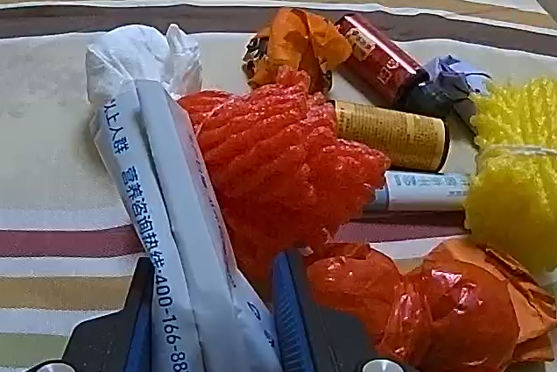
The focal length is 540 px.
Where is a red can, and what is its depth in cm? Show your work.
Pixel: (377, 63)
Endpoints: (355, 81), (390, 40)
Apparent span = √((390 − 355)² + (81 − 40)²) = 54 px
Actual span ≈ 2.7 cm
Depth = focal length × actual span ÷ apparent span = 540 × 2.7 ÷ 54 = 27.0 cm
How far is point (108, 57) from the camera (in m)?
0.206
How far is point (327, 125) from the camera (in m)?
0.151
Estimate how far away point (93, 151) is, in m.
0.214
